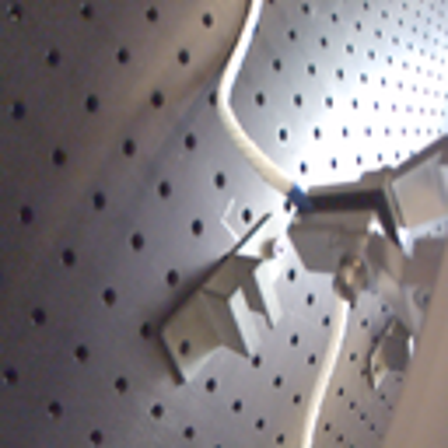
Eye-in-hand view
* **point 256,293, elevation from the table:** 0.025 m
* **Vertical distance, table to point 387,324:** 0.000 m
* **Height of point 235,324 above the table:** 0.027 m
